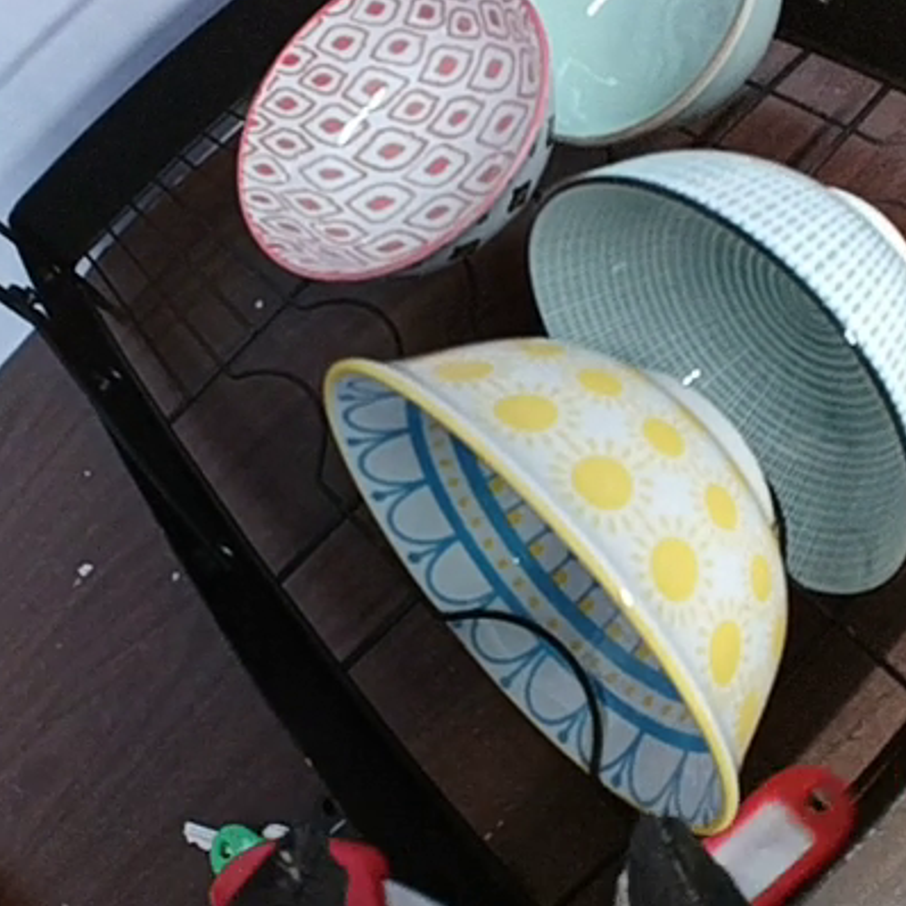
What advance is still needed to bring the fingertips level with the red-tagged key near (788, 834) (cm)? 2.0 cm
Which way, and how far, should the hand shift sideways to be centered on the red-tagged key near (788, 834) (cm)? right 5.6 cm
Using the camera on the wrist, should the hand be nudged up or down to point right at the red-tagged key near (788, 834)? down
